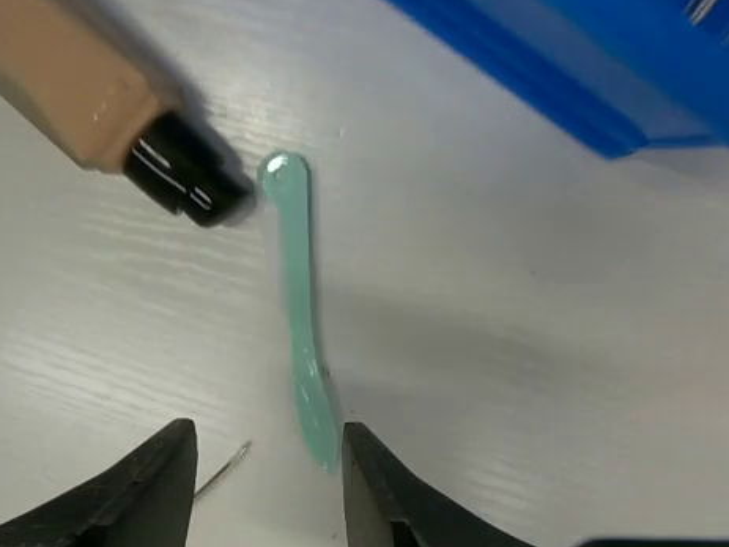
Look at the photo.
what's the forward distance to the pale green spatula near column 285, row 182 from the fingertips along the gripper's axis
[centimetres]
=> Approx. 7.9 cm
Give the lateral move that would center the gripper on the pale green spatula. [centimetres]
=> Right by 0.4 cm
